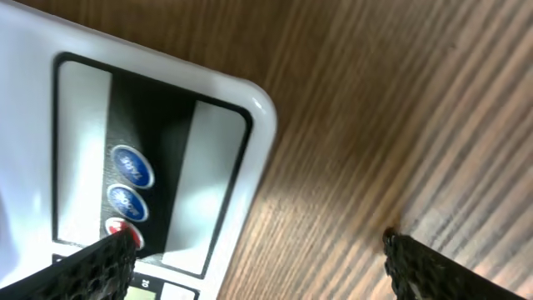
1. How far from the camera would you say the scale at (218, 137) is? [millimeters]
77mm
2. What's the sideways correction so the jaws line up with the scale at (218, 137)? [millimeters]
Left 13mm
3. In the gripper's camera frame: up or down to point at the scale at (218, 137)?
Up
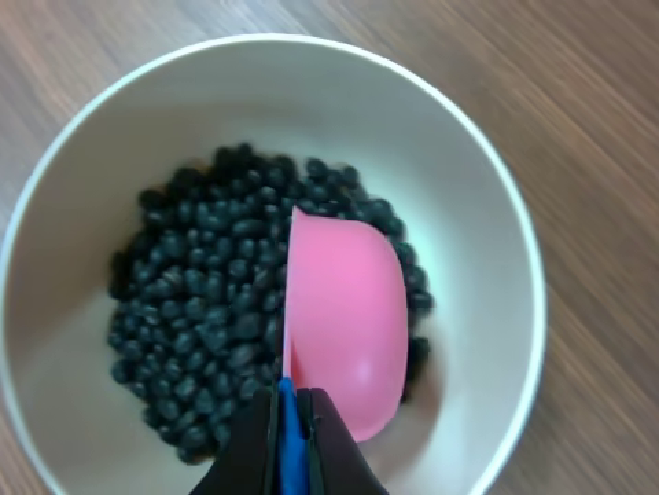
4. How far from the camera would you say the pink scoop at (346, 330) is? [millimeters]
122mm
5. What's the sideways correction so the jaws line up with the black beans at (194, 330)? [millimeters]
Left 40mm
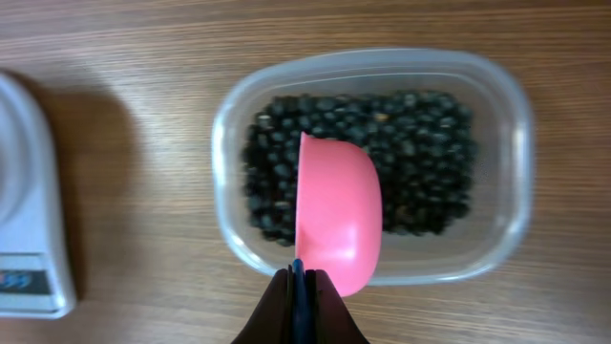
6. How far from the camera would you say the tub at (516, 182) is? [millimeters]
150mm
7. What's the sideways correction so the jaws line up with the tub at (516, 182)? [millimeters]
Right 105mm
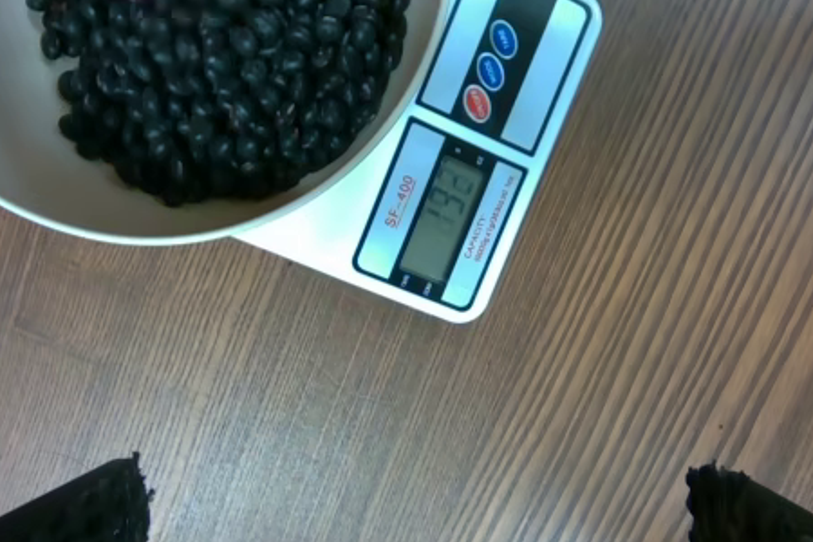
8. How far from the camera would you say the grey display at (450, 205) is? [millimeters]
252mm
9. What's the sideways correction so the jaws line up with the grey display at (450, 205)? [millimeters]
Right 8mm
